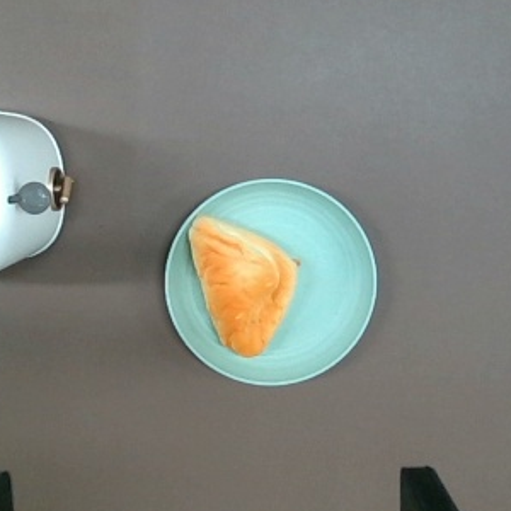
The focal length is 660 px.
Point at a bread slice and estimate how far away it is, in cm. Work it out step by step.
Location: (249, 278)
Edge pixels: (196, 268), (285, 312)
Size in pixels = sqrt((285 - 196)**2 + (312 - 268)**2) = 99 px
True size ~ 9.3 cm
Depth = focal length * true size / size in pixels = 660 * 9.3 / 99 = 62.0 cm
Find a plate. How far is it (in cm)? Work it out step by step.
Location: (290, 212)
Edge pixels: (166, 282), (375, 282)
Size in pixels = 375 - 166 = 209 px
True size ~ 19.9 cm
Depth = focal length * true size / size in pixels = 660 * 19.9 / 209 = 62.8 cm
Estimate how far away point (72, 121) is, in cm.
61.7
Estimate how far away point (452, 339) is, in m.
0.649
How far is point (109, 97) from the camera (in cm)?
61.4
